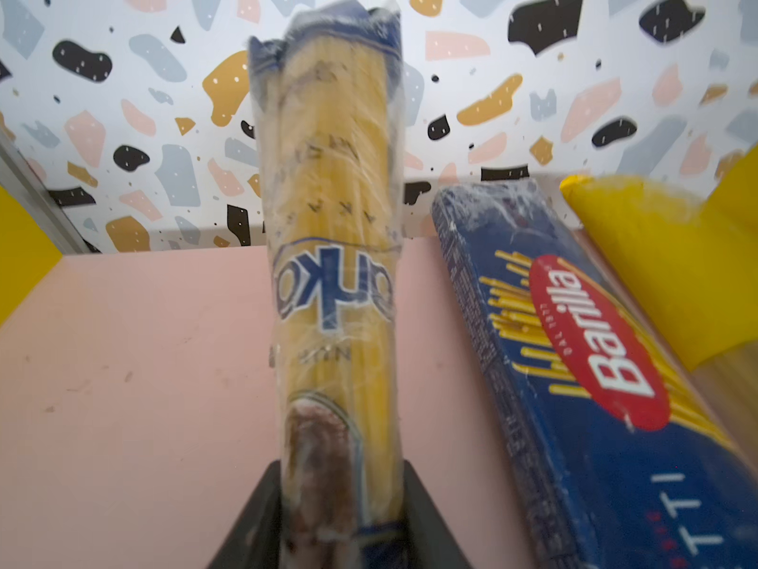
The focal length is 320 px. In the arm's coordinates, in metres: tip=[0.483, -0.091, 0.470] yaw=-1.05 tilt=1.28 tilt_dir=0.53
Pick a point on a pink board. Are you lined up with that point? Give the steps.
Pink board: pixel (117, 369)
Going straight down, the gripper lands at: (342, 482)
Error right in the picture ≈ -0.131 m
Error up in the picture ≈ 0.075 m
Picture right, in the arm's axes = (cos(yaw), sin(yaw)) = (cos(-1.05), sin(-1.05)) = (0.498, -0.867)
Picture up, in the arm's axes = (-sin(yaw), cos(yaw)) = (0.867, 0.498)
Move = error right * picture right + error up * picture up = -0.131 * (0.498, -0.867) + 0.075 * (0.867, 0.498) = (0.000, 0.151) m
Goal = tip + move = (0.483, -0.091) + (0.000, 0.151) = (0.483, 0.060) m
Distance to move = sqrt(0.000^2 + 0.151^2) = 0.151 m
Lined up (within 0.02 m)? 0.151 >= 0.02, so no
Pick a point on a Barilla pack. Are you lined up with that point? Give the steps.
Barilla pack: pixel (585, 384)
Going straight down, the gripper lands at: (342, 482)
Error right in the picture ≈ 0.089 m
Error up in the picture ≈ 0.030 m
Picture right, in the arm's axes = (cos(yaw), sin(yaw)) = (cos(-1.05), sin(-1.05)) = (0.498, -0.867)
Picture up, in the arm's axes = (-sin(yaw), cos(yaw)) = (0.867, 0.498)
Move = error right * picture right + error up * picture up = 0.089 * (0.498, -0.867) + 0.030 * (0.867, 0.498) = (0.070, -0.062) m
Goal = tip + move = (0.483, -0.091) + (0.070, -0.062) = (0.553, -0.153) m
Distance to move = sqrt(0.070^2 + (-0.062)^2) = 0.094 m
Lined up (within 0.02 m)? 0.094 >= 0.02, so no
